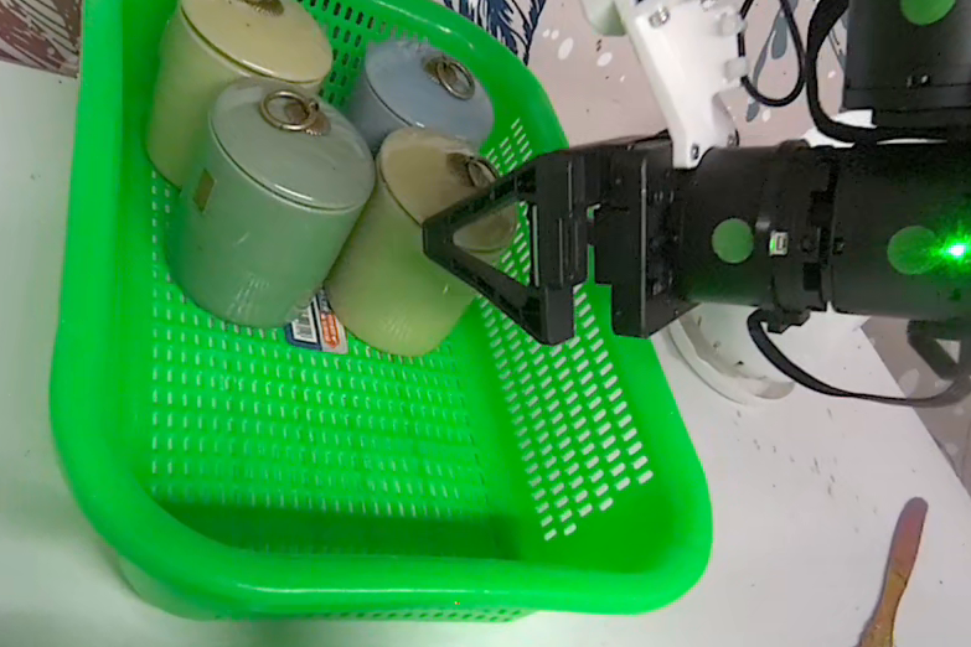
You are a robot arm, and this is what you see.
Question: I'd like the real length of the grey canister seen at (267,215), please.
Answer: About 10.8 cm.

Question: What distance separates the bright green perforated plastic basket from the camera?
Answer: About 43.7 cm.

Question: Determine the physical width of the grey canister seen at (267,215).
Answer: About 6.9 cm.

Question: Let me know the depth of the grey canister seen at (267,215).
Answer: About 36.6 cm.

